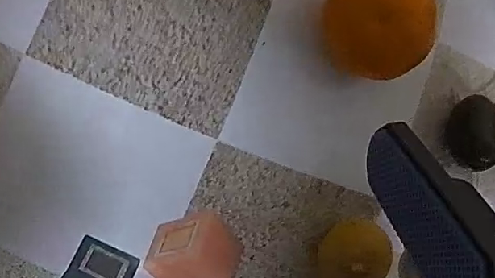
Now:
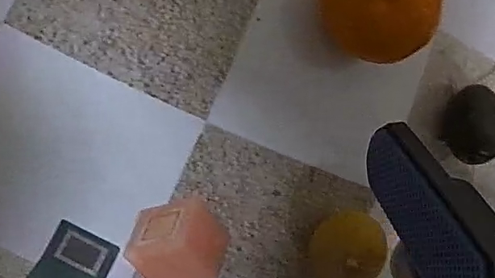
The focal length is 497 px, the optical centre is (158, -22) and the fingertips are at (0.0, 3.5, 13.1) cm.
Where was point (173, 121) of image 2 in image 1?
[187, 140]
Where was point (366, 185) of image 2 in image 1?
[370, 193]
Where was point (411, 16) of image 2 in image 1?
[404, 35]
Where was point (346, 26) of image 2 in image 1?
[347, 47]
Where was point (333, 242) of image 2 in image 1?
[339, 248]
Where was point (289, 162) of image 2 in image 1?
[297, 175]
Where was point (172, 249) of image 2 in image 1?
[188, 260]
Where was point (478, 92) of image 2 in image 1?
[478, 102]
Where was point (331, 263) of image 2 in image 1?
[338, 268]
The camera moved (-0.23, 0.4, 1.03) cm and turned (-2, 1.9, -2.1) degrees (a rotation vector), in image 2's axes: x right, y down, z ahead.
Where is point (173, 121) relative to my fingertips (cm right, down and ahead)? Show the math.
Match in image 1: (187, 140)
Lens distortion: small
Corrected for the turn = (187, 140) rotated by (2, -1.9, 2.1) degrees = (165, 121)
Shift in x = 165 - 173 = -8 px, too small to triangulate
Estimated depth ~ 14.2 cm
Right of the camera = (x - centre x) * depth / focal length = (173 - 158) * 14.2 / 497 = 0.4 cm
Down from the camera = (y - centre y) * depth / focal length = (121 - (-22)) * 14.2 / 497 = 4.1 cm
From the fingertips = (right, down, depth) - fingertips = (0.4, 4.1, 14.2) - (0.0, 3.5, 13.1) = (0.4, 0.6, 1.1) cm
Would closing now pinch that exact spot? maybe
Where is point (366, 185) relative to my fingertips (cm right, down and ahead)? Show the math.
Match in image 1: (370, 193)
Lens distortion: too large to triangulate
Estimated depth ~ 14.4 cm
Right of the camera ~ 6.9 cm
Down from the camera ~ 6.9 cm
From the fingertips = (right, down, depth) - fingertips = (6.9, 6.9, 14.4) - (0.0, 3.5, 13.1) = (6.9, 3.4, 1.3) cm
Would closing now pinch that exact spot? no
